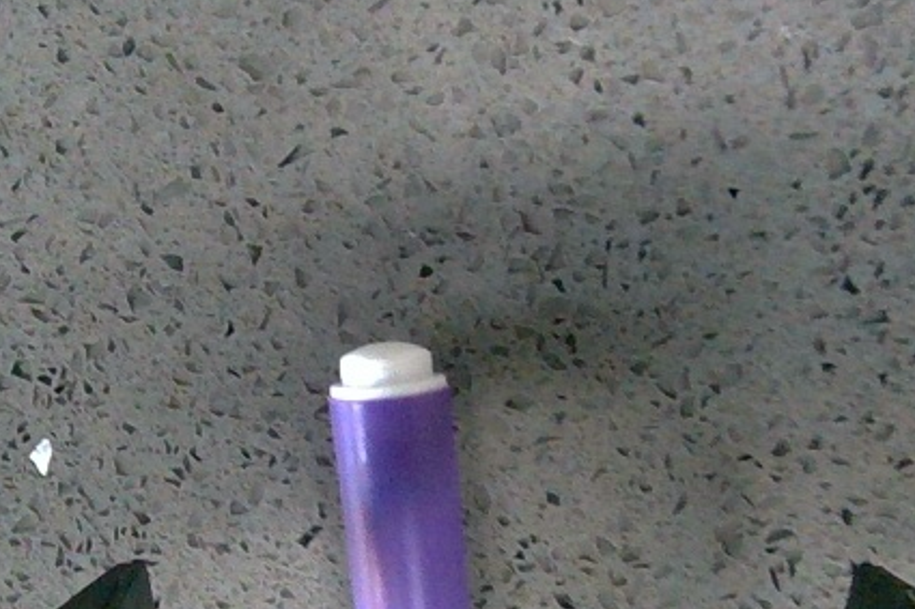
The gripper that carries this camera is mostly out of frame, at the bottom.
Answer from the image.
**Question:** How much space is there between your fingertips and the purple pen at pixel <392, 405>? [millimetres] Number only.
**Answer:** 26

